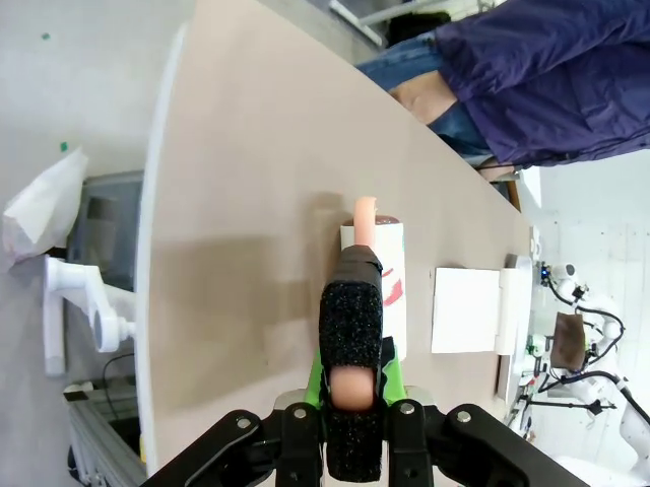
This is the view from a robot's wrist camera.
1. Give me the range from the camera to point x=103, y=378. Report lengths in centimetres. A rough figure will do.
83 centimetres
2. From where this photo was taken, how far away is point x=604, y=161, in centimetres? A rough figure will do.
284 centimetres
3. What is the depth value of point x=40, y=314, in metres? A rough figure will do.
0.72 metres
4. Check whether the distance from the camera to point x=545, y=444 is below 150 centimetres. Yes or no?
no
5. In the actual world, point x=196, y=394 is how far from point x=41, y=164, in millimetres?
900 millimetres
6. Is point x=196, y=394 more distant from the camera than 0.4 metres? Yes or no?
no
